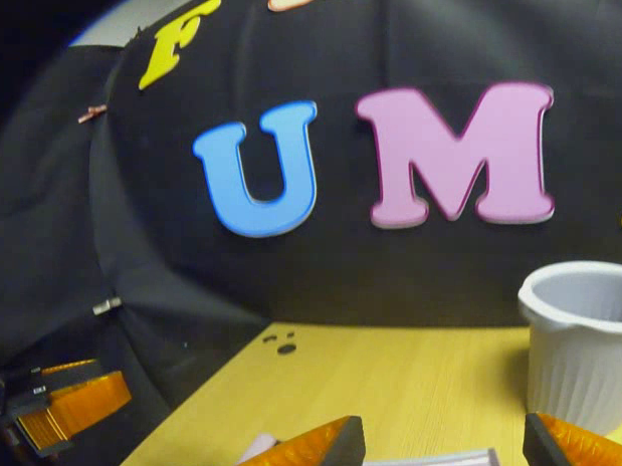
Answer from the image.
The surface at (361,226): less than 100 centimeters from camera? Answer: Yes
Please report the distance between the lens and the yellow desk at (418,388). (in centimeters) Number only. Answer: 50.7
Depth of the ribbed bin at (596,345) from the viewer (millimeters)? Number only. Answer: 217
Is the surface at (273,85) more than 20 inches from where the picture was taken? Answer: Yes
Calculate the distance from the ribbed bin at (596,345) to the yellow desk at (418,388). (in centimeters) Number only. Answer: 36.7
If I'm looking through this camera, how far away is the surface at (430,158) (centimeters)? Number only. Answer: 57.7
